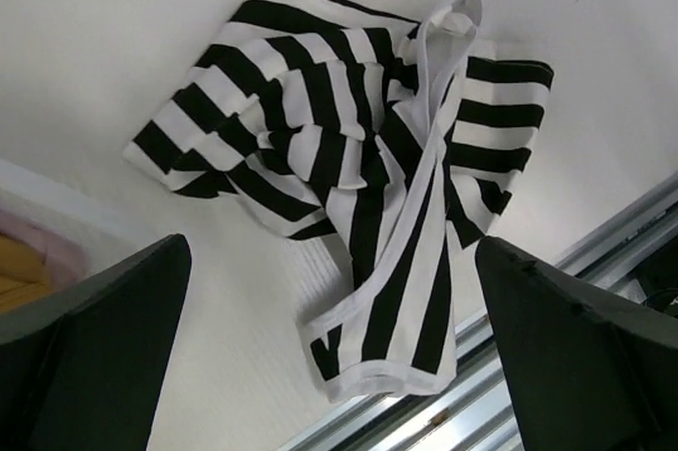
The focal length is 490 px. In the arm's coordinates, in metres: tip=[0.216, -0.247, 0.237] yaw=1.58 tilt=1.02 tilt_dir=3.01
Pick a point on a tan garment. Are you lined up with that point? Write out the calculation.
Tan garment: at (15, 272)
Going straight down, the gripper lands at: (270, 252)
Error right in the picture ≈ -0.149 m
Error up in the picture ≈ -0.014 m
Picture right, in the arm's axes = (cos(yaw), sin(yaw)) = (cos(1.58), sin(1.58)) = (-0.009, 1.000)
Picture up, in the arm's axes = (-sin(yaw), cos(yaw)) = (-1.000, -0.009)
Move = error right × picture right + error up × picture up = -0.149 × (-0.009, 1.000) + (-0.014) × (-1.000, -0.009) = (0.015, -0.149) m
New position = tip + move = (0.216, -0.247) + (0.015, -0.149) = (0.231, -0.396) m
Distance to move = √(0.015² + (-0.149)²) = 0.150 m
Lined up (within 0.02 m)? 0.150 ≥ 0.02, so no
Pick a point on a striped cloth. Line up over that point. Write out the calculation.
Striped cloth: at (362, 124)
Going straight down, the gripper lands at: (270, 252)
Error right in the picture ≈ 0.058 m
Error up in the picture ≈ 0.091 m
Picture right, in the arm's axes = (cos(yaw), sin(yaw)) = (cos(1.58), sin(1.58)) = (-0.009, 1.000)
Picture up, in the arm's axes = (-sin(yaw), cos(yaw)) = (-1.000, -0.009)
Move = error right × picture right + error up × picture up = 0.058 × (-0.009, 1.000) + 0.091 × (-1.000, -0.009) = (-0.092, 0.057) m
New position = tip + move = (0.216, -0.247) + (-0.092, 0.057) = (0.124, -0.190) m
Distance to move = √((-0.092)² + 0.057²) = 0.108 m
Lined up before moving (within 0.02 m)? 0.108 ≥ 0.02, so no
